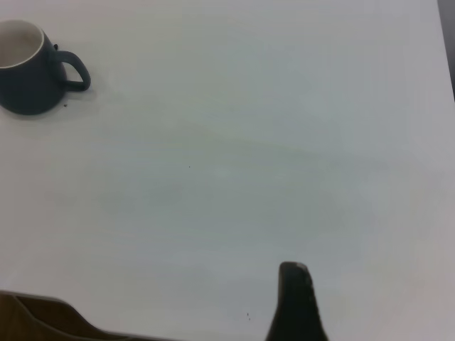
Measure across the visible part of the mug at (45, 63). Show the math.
Actual size ≈ 9.7 cm
Opposite edges: (45, 35), (45, 111)
Apparent size = 111 - 35 = 76 px
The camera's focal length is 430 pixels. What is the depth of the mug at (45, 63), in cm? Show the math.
Distance from the camera = focal length × actual size / apparent size = 430 × 9.7 / 76 = 54.9 cm
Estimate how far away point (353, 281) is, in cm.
46.5
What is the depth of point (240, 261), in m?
0.47
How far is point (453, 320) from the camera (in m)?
0.45
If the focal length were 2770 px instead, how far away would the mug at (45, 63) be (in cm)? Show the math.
Distance from the camera = focal length × actual size / apparent size = 2770 × 9.7 / 76 = 353.5 cm
